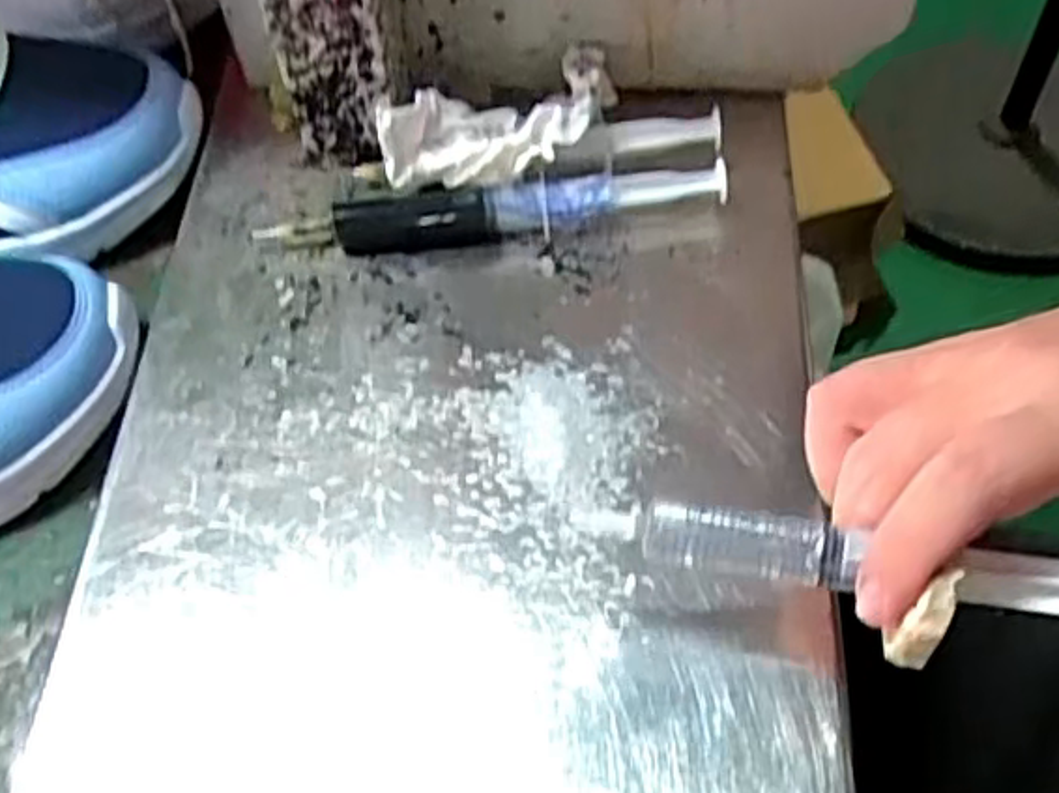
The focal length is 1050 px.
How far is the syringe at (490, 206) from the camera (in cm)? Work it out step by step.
Edges: (255, 241), (730, 188)
Actual size ≈ 18.0 cm
Apparent size = √((730 - 255)² + (241 - 188)²) = 478 px
Distance = focal length · actual size / apparent size = 1050 · 18.0 / 478 = 39.5 cm
